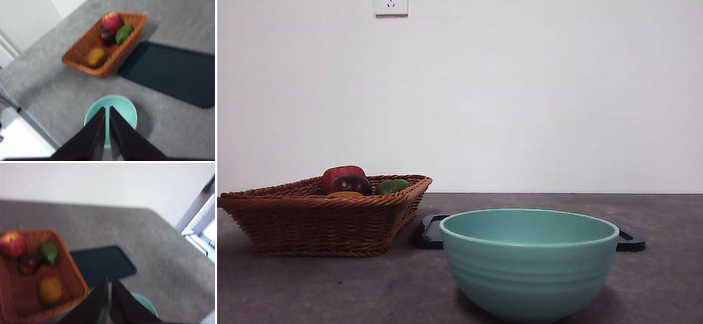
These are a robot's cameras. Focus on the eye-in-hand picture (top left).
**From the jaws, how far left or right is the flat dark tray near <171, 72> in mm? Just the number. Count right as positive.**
+176

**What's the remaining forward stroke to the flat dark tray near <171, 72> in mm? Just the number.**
316

